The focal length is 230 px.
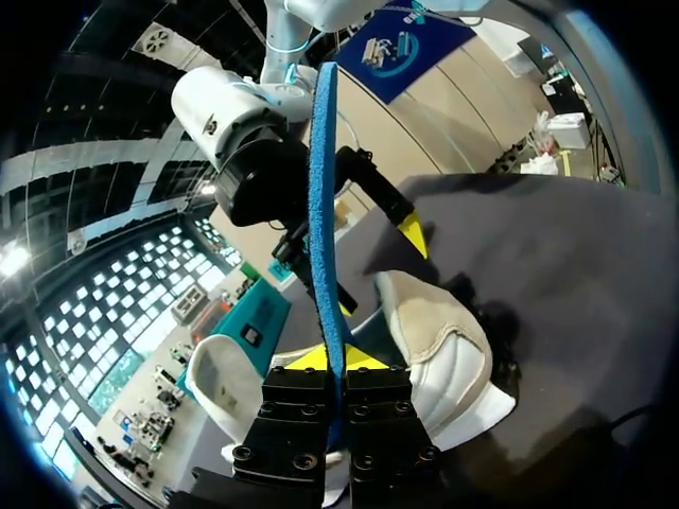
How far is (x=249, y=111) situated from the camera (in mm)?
167

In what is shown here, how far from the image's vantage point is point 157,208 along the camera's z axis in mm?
5627

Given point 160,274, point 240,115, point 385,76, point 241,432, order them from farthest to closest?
point 160,274 > point 385,76 > point 240,115 > point 241,432

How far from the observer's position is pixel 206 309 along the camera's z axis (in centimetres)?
277.3

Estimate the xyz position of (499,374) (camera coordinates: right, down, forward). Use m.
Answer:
(0.120, 0.086, 0.119)

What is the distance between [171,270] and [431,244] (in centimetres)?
846.4

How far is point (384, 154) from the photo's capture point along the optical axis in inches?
72.45

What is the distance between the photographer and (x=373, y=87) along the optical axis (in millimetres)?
1418

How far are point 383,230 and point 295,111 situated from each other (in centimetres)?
40.9

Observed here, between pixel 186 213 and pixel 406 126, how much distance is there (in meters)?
8.17

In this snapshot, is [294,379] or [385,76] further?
[385,76]

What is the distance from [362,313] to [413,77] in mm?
1784

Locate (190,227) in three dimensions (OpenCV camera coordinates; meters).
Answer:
(-5.476, -1.210, 6.991)

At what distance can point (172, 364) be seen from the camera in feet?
18.30

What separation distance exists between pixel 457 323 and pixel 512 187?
306 mm

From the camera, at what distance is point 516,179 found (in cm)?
26.2

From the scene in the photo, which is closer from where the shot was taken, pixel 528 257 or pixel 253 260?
pixel 528 257

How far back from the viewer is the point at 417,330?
3.73 inches

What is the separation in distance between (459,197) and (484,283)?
0.25m

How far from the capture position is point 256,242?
2527 millimetres

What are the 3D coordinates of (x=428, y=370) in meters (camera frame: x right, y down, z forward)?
(0.041, 0.051, 0.088)

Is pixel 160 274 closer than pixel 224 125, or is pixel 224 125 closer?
pixel 224 125

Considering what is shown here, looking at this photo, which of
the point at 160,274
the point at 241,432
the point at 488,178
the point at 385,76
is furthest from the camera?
the point at 160,274
